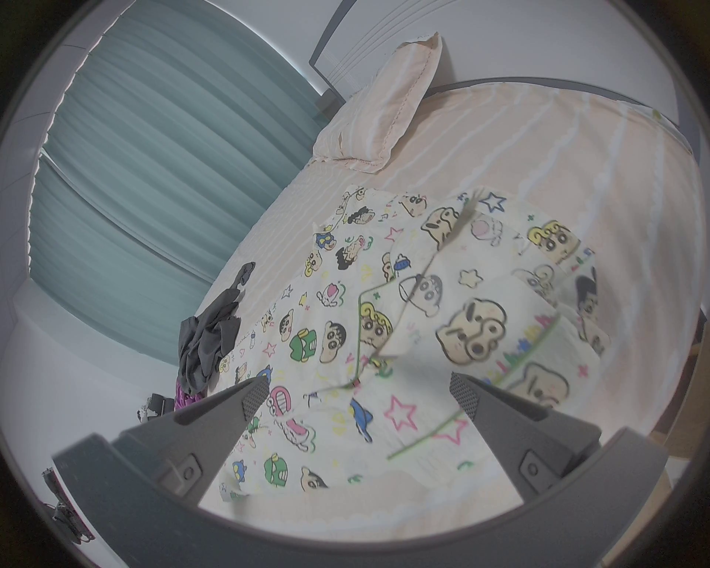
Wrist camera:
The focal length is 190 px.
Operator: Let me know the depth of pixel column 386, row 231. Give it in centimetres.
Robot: Around 24.5 cm.
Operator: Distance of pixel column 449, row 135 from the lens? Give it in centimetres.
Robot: Around 28.8 cm.
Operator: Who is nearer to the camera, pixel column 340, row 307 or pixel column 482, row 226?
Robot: Pixel column 482, row 226.
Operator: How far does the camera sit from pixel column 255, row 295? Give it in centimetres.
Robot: Around 49.1 cm.
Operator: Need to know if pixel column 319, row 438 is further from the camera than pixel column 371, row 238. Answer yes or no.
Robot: No.
